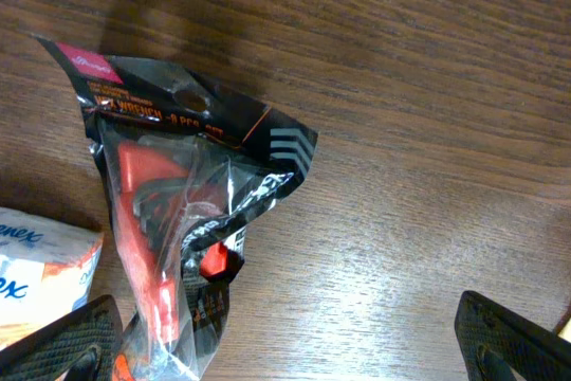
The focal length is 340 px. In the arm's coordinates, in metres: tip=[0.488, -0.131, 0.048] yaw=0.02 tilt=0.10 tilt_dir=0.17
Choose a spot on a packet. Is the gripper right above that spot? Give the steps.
Packet: pixel (25, 257)
Where the gripper would land: (276, 217)
Gap right in the image ≈ -0.085 m
Gap up in the image ≈ 0.002 m
Image right, in the arm's axes = (cos(yaw), sin(yaw)) = (cos(0.02), sin(0.02)) = (1.000, 0.020)
Image up, in the arm's axes = (-sin(yaw), cos(yaw)) = (-0.020, 1.000)
Move = gap right * image right + gap up * image up = -0.085 * (1.000, 0.020) + 0.002 * (-0.020, 1.000) = (-0.085, 0.000) m
New position = tip + move = (0.488, -0.131) + (-0.085, 0.000) = (0.403, -0.131) m
Length of the move = sqrt((-0.085)^2 + 0.000^2) = 0.085 m
Lined up (within 0.02 m)? 0.085 >= 0.02, so no
